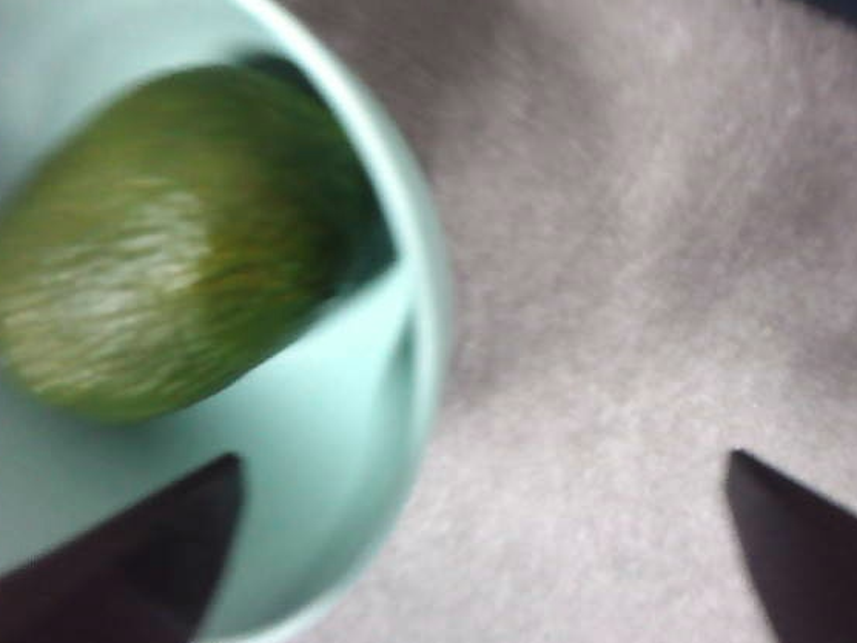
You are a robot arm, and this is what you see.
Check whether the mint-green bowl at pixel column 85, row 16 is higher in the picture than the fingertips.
Yes.
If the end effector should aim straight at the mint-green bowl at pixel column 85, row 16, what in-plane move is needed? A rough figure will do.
That's 0.07 meters left and 0.08 meters up.
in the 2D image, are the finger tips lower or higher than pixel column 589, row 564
The finger tips are higher in the 2D image.
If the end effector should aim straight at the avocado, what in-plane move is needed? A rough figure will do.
That's 0.05 meters left and 0.04 meters up.
